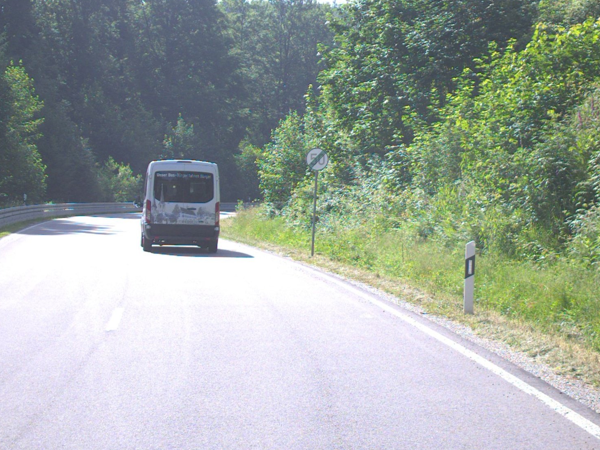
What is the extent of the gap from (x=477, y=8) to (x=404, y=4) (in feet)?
9.96

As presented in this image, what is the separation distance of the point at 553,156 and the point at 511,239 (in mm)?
1743

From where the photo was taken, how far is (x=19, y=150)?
77385mm

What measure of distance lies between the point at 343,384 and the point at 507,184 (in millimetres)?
19277

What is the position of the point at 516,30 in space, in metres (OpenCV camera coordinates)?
(7.45, -6.65, 48.17)

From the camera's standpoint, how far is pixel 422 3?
46503 mm

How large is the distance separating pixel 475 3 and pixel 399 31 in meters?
3.71

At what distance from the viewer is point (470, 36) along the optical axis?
52342 mm

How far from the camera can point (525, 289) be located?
21082 millimetres

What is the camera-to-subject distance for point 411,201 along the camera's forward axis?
3979cm

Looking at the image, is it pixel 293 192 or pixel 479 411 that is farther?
pixel 293 192

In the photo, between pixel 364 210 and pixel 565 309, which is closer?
pixel 565 309

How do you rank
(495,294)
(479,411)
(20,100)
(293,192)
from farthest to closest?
(20,100)
(293,192)
(495,294)
(479,411)

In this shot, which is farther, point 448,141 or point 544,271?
point 448,141

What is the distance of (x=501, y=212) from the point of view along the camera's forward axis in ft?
85.1

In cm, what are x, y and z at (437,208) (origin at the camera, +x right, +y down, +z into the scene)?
(357, -42, 3643)

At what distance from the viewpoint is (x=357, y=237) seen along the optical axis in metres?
40.1

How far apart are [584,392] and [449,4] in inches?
1539

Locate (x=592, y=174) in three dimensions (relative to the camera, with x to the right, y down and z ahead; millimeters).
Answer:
(5294, -909, 25399)

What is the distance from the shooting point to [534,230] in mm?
25836

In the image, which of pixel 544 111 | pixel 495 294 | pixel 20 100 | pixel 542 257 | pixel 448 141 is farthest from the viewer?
pixel 20 100

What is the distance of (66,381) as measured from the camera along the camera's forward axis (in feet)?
38.0

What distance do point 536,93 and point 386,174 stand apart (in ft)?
49.0
